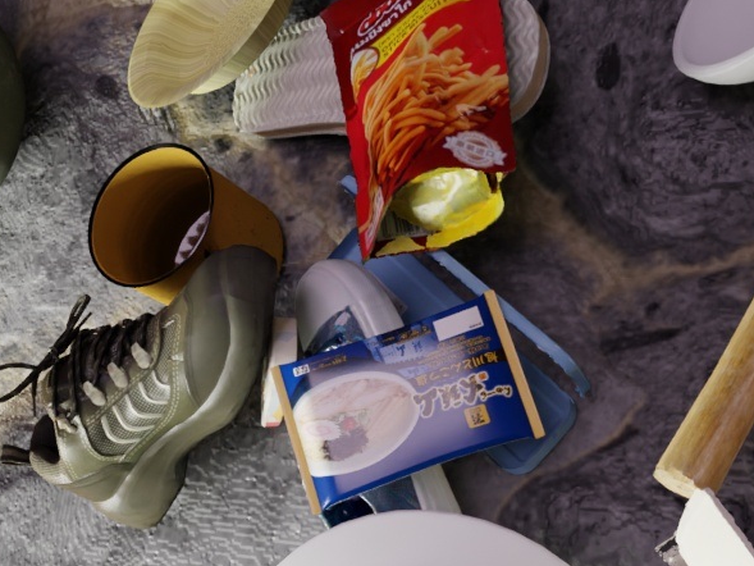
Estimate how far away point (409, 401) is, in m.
0.638
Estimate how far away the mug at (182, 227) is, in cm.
79.6
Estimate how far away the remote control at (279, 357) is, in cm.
73.8
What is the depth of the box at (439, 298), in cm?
72.0
